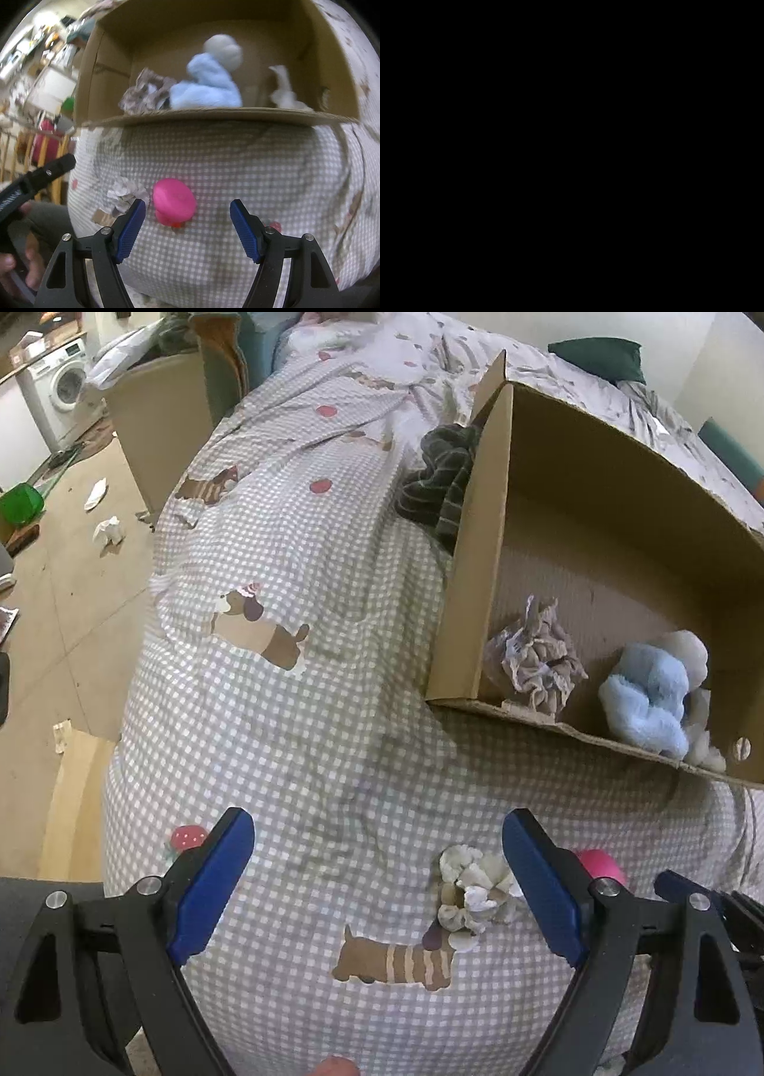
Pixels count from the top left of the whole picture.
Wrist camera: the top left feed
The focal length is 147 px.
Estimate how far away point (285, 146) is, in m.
0.122
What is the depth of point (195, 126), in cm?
15.9
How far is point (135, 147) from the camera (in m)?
0.186
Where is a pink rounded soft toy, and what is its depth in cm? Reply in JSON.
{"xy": [174, 201], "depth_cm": 12.8}
